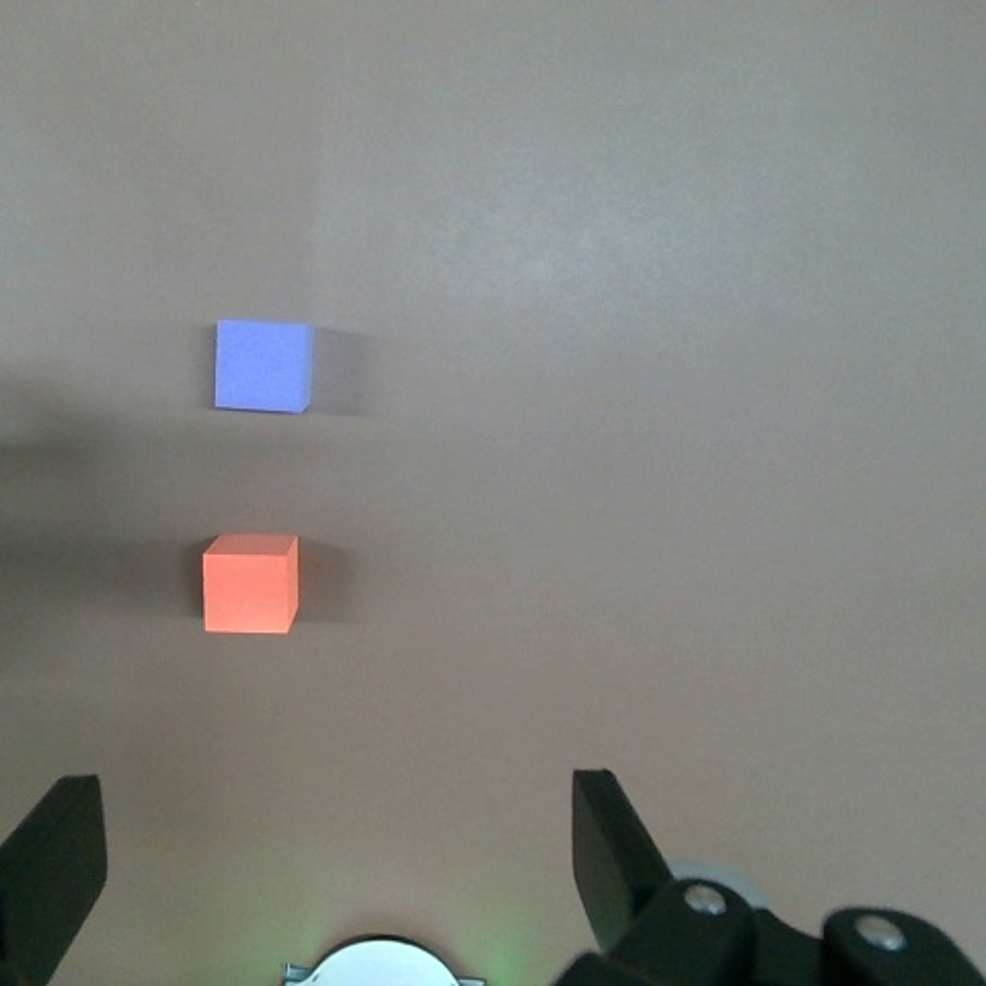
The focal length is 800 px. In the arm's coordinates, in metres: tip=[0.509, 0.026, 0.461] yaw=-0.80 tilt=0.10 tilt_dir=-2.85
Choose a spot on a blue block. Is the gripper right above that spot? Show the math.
Blue block: pixel (266, 358)
Where the gripper would land: (398, 452)
Offset right in the picture ≈ -0.088 m
Offset up in the picture ≈ 0.076 m
Picture right, in the arm's axes = (cos(yaw), sin(yaw)) = (cos(-0.80), sin(-0.80)) = (0.697, -0.717)
Picture up, in the arm's axes = (-sin(yaw), cos(yaw)) = (0.717, 0.697)
Move = offset right × picture right + offset up × picture up = -0.088 × (0.697, -0.717) + 0.076 × (0.717, 0.697) = (-0.007, 0.116) m
Target = tip + move = (0.509, 0.026) + (-0.007, 0.116) = (0.502, 0.142) m
Distance to move = √((-0.007)² + 0.116²) = 0.116 m
Lined up (within 0.02 m)? 0.116 ≥ 0.02, so no
